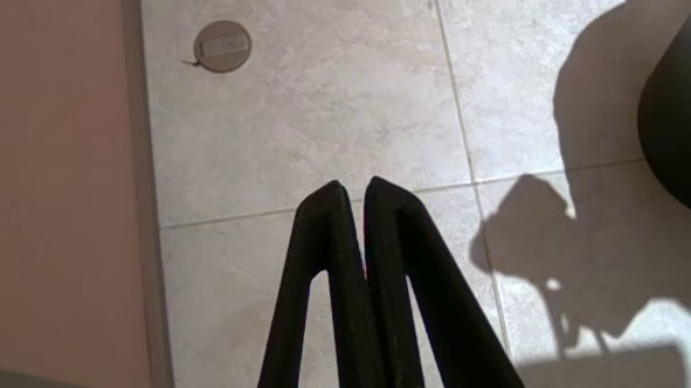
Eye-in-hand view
the spot at [137, 81] vs the spot at [14, 314] closest: The spot at [14, 314].
the spot at [579, 138] z-depth: 0.755 metres.
camera range to the spot at [193, 177]: 0.731 metres.
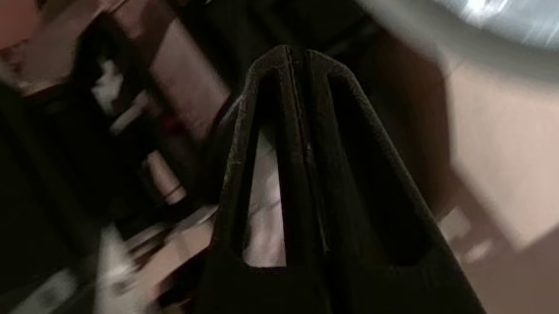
the spot at [464, 8] vs the spot at [186, 100] closest: The spot at [464, 8].
the spot at [243, 4] z-depth: 0.543 metres.
camera range to the spot at [6, 259]: 0.425 metres.
